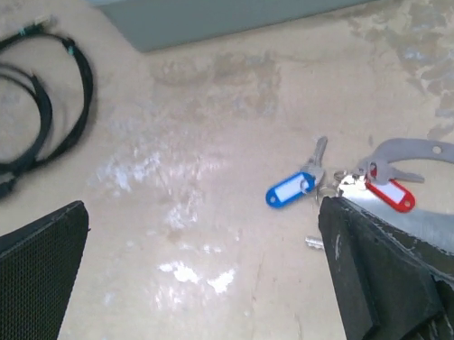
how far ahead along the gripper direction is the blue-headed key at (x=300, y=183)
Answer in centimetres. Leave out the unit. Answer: 12.8
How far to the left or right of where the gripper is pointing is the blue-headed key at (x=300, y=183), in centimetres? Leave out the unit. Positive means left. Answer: -7.2
